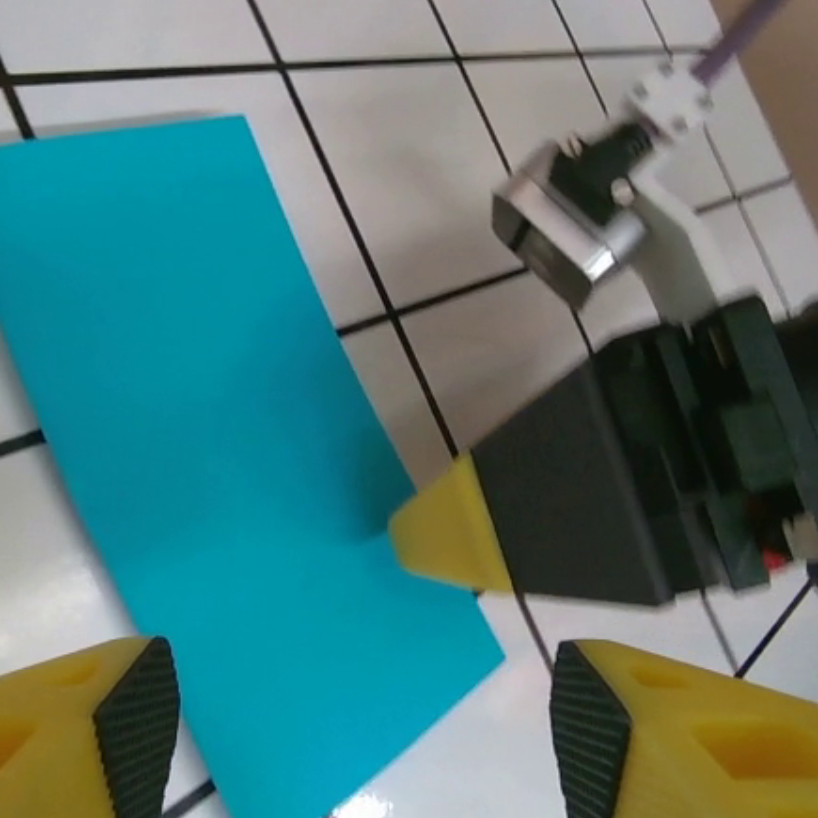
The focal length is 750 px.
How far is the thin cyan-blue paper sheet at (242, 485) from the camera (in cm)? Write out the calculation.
Physical size ≈ 20.3 cm
Edge pixels: (73, 135), (379, 769)
Size in the image = √((379 - 73)² + (769 - 135)²) = 704 px
Depth = focal length × physical size / size in the image = 750 × 20.3 / 704 = 21.6 cm
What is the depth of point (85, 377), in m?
0.199
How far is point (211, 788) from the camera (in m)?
0.190
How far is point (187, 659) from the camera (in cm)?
19.4
